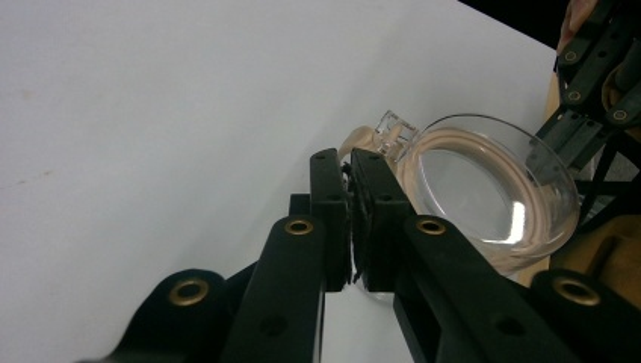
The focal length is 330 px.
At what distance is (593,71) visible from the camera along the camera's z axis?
6.69 inches

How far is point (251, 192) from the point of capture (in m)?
0.237

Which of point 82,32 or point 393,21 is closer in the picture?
point 82,32

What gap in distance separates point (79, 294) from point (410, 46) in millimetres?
376

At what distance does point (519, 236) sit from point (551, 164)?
0.044 m

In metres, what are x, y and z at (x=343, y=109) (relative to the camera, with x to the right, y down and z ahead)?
(0.021, -0.066, 0.301)

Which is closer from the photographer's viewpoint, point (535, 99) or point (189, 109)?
point (189, 109)

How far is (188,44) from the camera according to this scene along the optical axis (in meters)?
0.297

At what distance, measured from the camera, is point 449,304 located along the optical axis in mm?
55

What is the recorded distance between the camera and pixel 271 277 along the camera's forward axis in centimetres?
6.2

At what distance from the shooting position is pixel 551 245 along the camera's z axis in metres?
0.153

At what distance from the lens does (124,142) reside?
0.765 ft

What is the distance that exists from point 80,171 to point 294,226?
20.5 cm

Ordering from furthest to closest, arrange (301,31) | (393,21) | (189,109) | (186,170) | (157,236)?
(393,21) > (301,31) > (189,109) > (186,170) > (157,236)

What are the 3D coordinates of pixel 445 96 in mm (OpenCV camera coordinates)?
(131, -90, 344)

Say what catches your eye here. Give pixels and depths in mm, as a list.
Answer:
- jar [484, 188]: 177 mm

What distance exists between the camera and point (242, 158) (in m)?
0.250

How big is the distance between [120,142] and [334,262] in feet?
0.704
